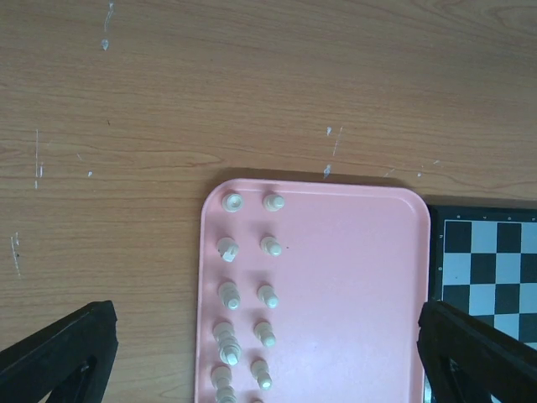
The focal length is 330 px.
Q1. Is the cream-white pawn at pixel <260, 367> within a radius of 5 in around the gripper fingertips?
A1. No.

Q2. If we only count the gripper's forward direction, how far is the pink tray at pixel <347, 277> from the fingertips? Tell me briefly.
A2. That'd be 7.2 in.

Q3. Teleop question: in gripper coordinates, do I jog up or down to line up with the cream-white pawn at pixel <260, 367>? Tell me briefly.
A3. The gripper should go down.

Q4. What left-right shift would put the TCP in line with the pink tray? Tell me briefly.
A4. Roughly 3.0 in to the right for the pink tray.

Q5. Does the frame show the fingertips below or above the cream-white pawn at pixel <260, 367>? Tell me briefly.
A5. The fingertips appear above the cream-white pawn at pixel <260, 367> in the frame.

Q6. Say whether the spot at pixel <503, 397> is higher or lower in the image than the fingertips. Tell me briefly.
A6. In the image, the spot at pixel <503, 397> appears lower than the fingertips.

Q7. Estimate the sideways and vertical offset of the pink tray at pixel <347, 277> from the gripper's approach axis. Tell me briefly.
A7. You'd move 3.0 in to the right and 4.9 in down.

